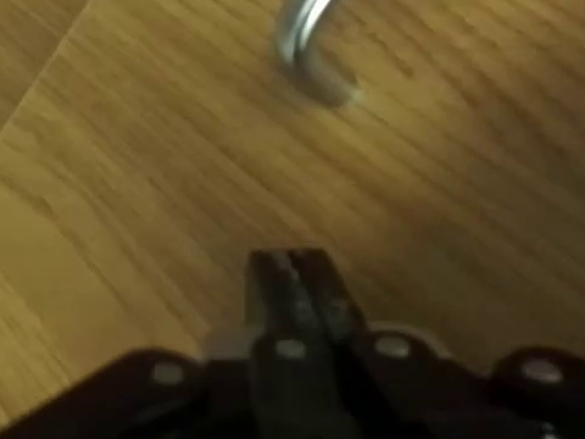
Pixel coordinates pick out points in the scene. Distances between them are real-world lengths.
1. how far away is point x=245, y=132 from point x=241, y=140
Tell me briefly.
They're about 0.2 centimeters apart.
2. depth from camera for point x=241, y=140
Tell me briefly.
20.7 centimeters from the camera.
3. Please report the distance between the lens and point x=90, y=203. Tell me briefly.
22.5 centimeters.
